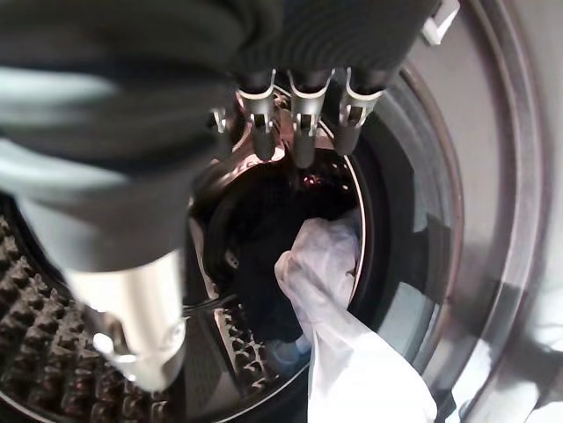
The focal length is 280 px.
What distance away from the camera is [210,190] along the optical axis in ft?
1.76

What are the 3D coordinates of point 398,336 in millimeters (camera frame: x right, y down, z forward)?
(112, 96, 240)

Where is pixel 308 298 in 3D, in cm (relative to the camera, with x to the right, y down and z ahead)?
(4.1, 7.7, 29.2)

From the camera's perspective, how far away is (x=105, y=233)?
0.201ft

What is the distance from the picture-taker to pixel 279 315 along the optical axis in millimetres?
314

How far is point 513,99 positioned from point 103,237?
0.24 meters

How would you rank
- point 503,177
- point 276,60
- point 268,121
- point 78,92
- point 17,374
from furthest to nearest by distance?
point 17,374 > point 503,177 > point 268,121 > point 276,60 > point 78,92

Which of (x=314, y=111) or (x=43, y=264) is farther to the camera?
(x=43, y=264)

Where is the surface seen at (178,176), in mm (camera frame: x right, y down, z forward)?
(-21, -11, 63)

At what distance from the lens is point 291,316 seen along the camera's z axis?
0.31m

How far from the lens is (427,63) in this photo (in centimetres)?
15.0

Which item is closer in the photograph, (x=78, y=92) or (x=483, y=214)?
(x=78, y=92)

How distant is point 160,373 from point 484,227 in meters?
0.24

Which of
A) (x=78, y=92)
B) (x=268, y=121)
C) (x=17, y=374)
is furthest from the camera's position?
(x=17, y=374)

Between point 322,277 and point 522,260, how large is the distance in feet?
0.55

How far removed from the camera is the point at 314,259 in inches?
11.90

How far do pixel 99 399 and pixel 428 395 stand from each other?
38.7 centimetres

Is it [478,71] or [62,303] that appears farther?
[62,303]

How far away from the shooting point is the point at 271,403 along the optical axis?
29.2 centimetres

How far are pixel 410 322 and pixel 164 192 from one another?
0.24 metres

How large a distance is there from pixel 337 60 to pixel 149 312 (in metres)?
0.08

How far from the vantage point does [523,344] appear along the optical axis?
0.25m

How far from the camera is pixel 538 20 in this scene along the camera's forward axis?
0.503ft
